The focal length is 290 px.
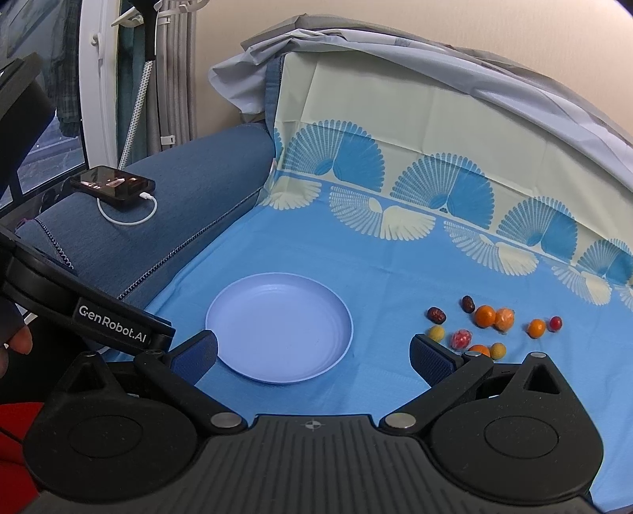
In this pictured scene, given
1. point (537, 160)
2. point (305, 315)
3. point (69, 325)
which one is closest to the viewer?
point (69, 325)

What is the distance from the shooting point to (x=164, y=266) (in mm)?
440

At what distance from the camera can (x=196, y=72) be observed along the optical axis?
92.3 cm

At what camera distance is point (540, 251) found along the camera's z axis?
647mm

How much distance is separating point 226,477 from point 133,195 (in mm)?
422

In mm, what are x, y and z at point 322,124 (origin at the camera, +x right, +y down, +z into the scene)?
(19, -362, 700)

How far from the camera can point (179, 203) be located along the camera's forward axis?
0.455 metres

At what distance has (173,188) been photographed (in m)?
0.451

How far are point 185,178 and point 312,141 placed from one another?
0.368 m

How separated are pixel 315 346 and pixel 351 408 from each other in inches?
3.96

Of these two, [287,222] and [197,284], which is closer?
[197,284]

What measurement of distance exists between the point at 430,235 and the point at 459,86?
38.6 centimetres

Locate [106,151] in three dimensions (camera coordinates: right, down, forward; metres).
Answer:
(-0.839, -0.457, 0.908)

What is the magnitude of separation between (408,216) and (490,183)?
24.2cm

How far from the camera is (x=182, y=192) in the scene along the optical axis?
46.5cm

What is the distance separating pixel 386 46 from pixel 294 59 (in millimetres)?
251

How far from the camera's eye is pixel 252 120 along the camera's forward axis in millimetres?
818

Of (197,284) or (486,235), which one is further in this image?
(486,235)

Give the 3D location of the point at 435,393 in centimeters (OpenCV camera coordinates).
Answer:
(3.1, 3.3, 6.7)

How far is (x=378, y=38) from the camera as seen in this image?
1.919 feet

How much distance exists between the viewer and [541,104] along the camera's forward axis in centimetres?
49.5

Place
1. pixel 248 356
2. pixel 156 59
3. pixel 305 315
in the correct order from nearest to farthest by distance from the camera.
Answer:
pixel 248 356, pixel 305 315, pixel 156 59
